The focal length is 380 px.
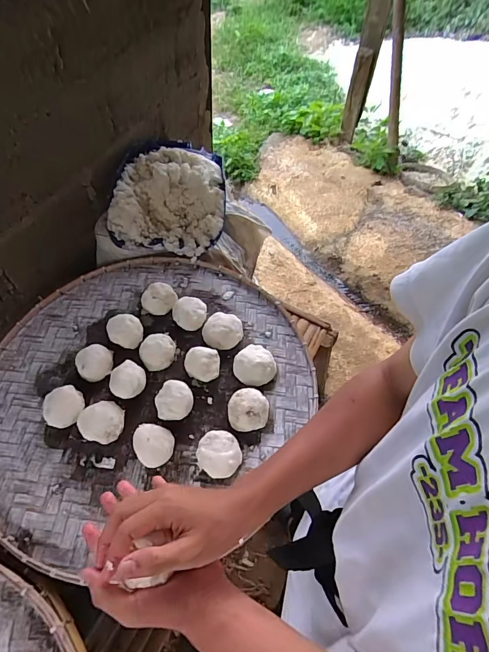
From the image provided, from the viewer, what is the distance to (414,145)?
2364 mm

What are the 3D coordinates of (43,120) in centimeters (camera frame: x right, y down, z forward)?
(-42.2, -43.1, 79.7)

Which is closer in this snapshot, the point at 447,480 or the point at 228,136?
the point at 447,480

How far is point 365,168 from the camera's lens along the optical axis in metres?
2.110

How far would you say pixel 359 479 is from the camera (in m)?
0.425

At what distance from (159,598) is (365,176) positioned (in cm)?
216.3

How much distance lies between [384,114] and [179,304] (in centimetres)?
221.3

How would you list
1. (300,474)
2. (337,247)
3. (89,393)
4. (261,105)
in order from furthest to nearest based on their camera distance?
(261,105) → (337,247) → (89,393) → (300,474)

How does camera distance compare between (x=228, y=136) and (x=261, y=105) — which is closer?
(x=228, y=136)

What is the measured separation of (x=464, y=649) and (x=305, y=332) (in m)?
0.966

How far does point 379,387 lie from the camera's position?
0.429m

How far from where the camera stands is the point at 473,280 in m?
0.289

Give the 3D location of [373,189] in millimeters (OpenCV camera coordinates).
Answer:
(696, -737, 2045)

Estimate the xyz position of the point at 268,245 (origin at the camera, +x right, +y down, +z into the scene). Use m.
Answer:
(0.116, -0.385, 1.823)

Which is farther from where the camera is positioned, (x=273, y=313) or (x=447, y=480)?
(x=273, y=313)

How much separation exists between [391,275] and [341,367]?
0.549 m

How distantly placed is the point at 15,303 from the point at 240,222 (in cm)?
64.0

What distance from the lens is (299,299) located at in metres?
1.670

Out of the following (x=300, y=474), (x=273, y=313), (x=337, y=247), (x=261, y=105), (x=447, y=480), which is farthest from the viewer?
(x=261, y=105)

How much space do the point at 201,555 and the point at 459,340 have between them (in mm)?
298

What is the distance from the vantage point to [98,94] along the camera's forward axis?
910 mm

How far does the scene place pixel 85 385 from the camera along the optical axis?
80.3 centimetres

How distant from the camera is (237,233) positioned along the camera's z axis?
45.52 inches
